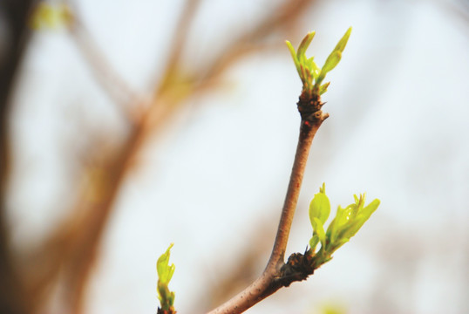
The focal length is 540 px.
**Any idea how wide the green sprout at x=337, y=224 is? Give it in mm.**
19mm

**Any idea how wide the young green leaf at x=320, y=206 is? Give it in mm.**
7mm

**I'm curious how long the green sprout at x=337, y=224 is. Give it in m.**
0.029m

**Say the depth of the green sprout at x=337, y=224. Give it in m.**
0.192m

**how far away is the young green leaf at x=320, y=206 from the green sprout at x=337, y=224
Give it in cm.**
1.0cm

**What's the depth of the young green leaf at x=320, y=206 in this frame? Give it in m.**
0.190m

